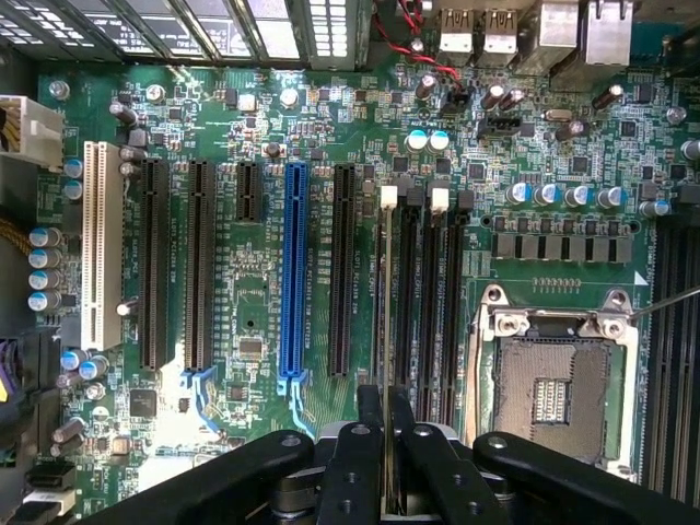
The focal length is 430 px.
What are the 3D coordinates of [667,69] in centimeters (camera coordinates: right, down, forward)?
(14.0, -8.7, 18.7)

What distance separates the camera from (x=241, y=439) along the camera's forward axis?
7.57 inches

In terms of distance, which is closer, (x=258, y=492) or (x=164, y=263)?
(x=258, y=492)

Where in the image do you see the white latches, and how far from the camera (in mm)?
(388, 197), 172 mm

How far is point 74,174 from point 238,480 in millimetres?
158

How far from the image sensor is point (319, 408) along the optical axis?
0.19 metres

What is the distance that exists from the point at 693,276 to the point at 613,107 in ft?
0.27

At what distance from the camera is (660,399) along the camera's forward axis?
19.2cm

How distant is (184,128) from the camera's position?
187 millimetres

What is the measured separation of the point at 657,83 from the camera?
188 millimetres

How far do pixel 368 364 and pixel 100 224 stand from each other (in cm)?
12.6

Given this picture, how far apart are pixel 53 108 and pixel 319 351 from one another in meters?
0.16

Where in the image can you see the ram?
(388, 328)

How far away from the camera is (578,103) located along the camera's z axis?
188 mm

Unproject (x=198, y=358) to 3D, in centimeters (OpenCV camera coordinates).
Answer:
(-6.4, 3.8, 18.2)

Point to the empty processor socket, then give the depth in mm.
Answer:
(558,383), 190 mm

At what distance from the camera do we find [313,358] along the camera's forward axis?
0.19 metres

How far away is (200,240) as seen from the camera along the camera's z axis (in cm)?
18.2

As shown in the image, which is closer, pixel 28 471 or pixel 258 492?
pixel 258 492
